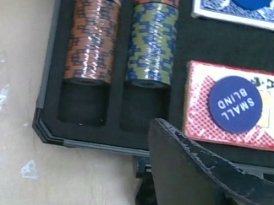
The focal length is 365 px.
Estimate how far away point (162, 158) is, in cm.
12.0
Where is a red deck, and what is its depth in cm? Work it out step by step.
Location: (272, 121)
Edge pixels: (233, 144), (244, 69)
Size in pixels = √((244 - 233)² + (144 - 69)²) = 76 px
Actual size ≈ 6.5 cm
Distance from the camera = focal length · actual size / size in pixels = 365 · 6.5 / 76 = 31.2 cm
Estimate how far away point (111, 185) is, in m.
0.339
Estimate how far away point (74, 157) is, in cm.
34.0
